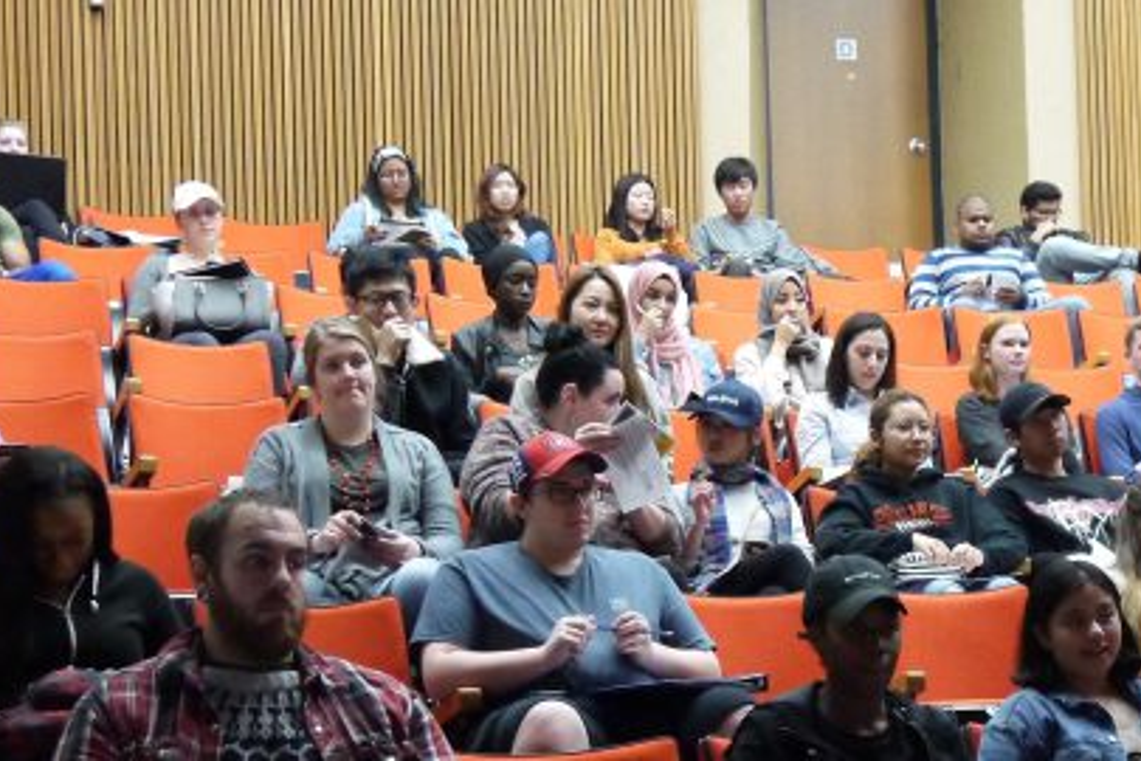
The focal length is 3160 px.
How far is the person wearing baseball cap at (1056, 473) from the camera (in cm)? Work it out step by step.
Opposite edges: (1037, 382), (1037, 558)
True size ≈ 37.2 cm
Apparent size = 558 - 382 = 176 px
Depth = focal length * true size / apparent size = 3160 * 37.2 / 176 = 667.9 cm
